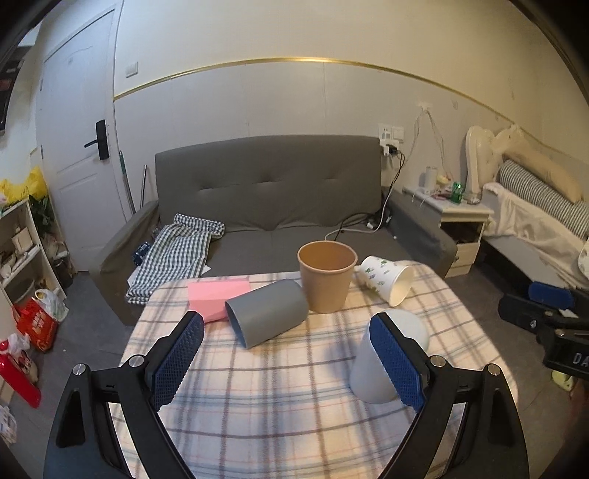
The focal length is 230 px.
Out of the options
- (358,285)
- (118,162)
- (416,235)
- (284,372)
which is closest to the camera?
(284,372)

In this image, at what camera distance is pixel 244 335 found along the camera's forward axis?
0.260m

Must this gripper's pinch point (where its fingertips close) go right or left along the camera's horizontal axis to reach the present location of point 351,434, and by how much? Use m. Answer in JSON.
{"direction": "right", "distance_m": 0.071}

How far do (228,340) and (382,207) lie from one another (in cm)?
104.2

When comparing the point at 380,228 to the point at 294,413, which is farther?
the point at 380,228

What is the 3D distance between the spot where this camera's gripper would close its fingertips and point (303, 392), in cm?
17.0

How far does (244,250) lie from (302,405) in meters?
0.773

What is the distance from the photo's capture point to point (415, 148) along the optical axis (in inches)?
43.34

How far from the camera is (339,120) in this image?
102.2cm

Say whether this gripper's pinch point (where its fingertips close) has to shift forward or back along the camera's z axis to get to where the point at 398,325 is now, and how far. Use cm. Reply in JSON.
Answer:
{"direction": "forward", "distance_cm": 6.0}

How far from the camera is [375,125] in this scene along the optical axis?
1.035 m

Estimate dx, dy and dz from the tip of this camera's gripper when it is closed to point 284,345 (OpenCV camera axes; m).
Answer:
(-0.002, 0.096, 0.169)

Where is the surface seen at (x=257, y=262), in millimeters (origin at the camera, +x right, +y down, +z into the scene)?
(-110, 41, 865)

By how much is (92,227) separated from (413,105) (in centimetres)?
227.0

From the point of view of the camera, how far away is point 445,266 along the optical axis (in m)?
0.697

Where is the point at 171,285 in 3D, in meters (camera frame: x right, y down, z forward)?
(-0.236, 0.068, 0.421)

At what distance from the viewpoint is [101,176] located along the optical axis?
103.0cm

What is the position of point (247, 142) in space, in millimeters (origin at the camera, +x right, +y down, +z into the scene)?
(-184, -517, 974)

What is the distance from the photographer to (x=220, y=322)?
338 millimetres

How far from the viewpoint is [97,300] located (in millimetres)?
1121

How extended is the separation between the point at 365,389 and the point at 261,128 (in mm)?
1150

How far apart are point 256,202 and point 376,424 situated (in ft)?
3.330

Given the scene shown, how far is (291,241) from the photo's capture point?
99.0cm

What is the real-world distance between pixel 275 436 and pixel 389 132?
1.363 m

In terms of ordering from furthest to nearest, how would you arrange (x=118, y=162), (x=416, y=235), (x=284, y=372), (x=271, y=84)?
(x=118, y=162)
(x=271, y=84)
(x=416, y=235)
(x=284, y=372)

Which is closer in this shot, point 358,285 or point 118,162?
point 358,285

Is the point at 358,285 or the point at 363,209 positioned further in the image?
the point at 363,209
